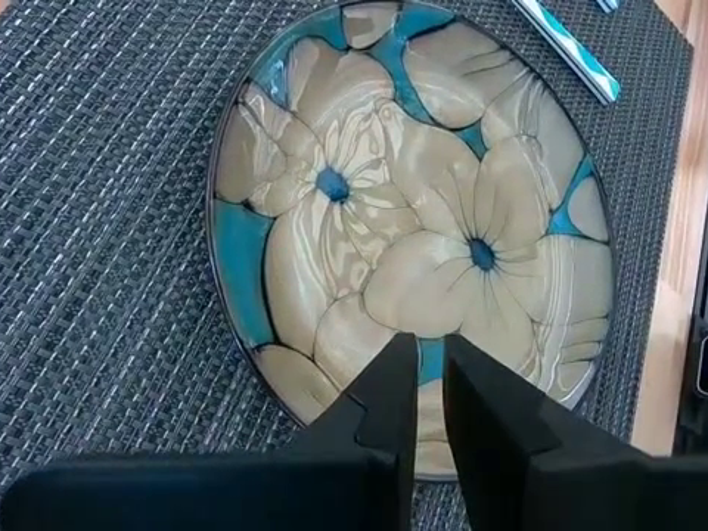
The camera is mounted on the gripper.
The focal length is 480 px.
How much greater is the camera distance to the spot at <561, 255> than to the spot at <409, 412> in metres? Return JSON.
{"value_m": 0.184}
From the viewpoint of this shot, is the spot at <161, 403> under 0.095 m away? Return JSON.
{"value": false}
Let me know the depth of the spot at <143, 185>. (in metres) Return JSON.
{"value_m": 0.187}
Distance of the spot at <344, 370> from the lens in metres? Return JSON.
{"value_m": 0.199}
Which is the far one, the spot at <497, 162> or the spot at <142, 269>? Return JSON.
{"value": "spot at <497, 162>"}
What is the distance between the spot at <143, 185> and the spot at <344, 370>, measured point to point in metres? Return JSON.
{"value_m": 0.107}
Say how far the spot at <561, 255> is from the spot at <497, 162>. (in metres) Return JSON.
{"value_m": 0.062}
